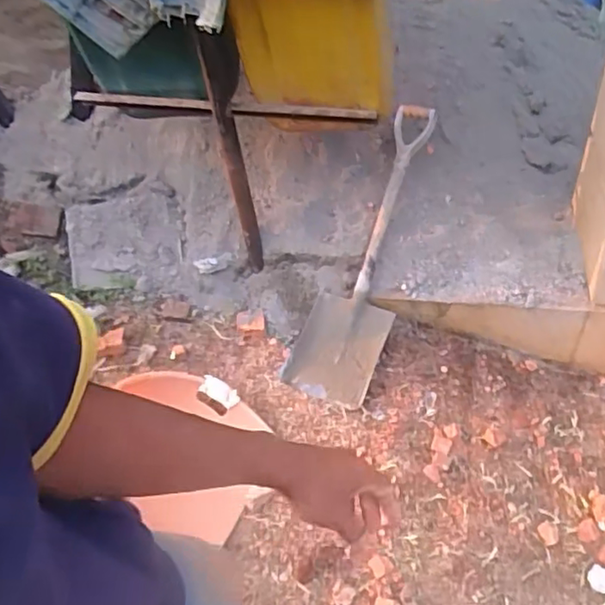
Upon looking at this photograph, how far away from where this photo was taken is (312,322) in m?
1.630

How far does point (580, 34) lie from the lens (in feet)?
6.019

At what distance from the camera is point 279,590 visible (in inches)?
50.76

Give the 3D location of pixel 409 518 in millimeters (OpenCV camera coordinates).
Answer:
(243, 480, 1373)

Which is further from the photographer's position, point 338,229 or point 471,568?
point 338,229

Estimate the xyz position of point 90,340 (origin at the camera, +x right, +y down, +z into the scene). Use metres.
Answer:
(-0.134, 0.023, 0.408)

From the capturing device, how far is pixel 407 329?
1.653m

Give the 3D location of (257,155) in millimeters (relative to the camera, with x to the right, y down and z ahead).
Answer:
(-121, -415, 1694)

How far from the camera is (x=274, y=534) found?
4.461 ft

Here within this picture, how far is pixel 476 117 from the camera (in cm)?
164.5

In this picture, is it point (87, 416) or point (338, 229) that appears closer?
point (87, 416)

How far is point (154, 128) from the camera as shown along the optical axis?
1.727m

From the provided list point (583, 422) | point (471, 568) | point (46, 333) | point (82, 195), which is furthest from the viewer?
point (82, 195)

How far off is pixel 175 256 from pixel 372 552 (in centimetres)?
93.4

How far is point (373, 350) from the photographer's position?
1561mm

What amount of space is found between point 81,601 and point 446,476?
1253mm

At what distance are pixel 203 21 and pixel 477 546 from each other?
121.5 cm

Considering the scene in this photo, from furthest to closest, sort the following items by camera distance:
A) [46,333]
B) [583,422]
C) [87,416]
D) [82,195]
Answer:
[82,195] → [583,422] → [87,416] → [46,333]

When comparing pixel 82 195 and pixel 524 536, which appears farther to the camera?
pixel 82 195

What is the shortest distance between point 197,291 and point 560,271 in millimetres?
985

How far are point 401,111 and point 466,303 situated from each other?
21.04 inches

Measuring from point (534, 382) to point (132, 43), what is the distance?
128.5 cm

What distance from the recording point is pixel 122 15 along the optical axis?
1124 mm
